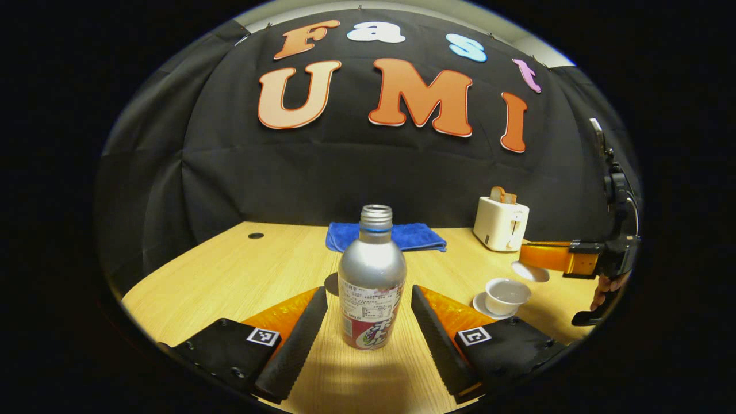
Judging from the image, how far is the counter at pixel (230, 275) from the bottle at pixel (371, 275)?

31 cm

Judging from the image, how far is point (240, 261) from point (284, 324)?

34 cm

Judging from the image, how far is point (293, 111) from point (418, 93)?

39 cm

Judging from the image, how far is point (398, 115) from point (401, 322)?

57 cm

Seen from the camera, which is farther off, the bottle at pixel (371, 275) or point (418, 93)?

Point (418, 93)

